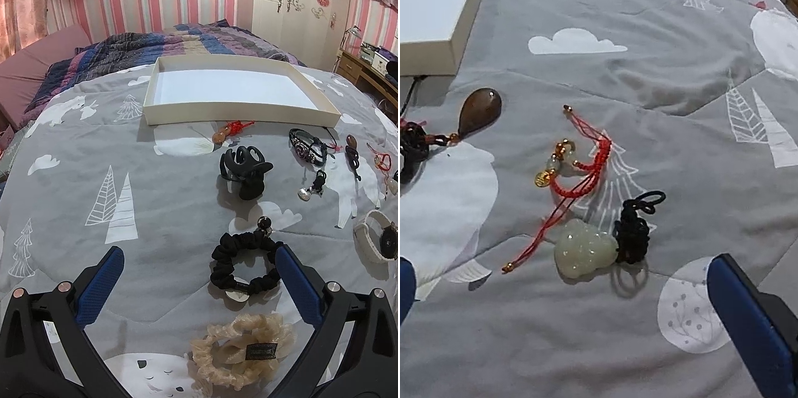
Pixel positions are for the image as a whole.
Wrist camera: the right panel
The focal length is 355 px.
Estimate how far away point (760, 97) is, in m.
0.268
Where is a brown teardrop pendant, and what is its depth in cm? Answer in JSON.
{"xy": [481, 110], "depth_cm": 23.2}
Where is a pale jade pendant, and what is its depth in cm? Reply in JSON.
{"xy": [585, 250], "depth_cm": 18.3}
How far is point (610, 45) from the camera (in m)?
0.288
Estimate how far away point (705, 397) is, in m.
0.138
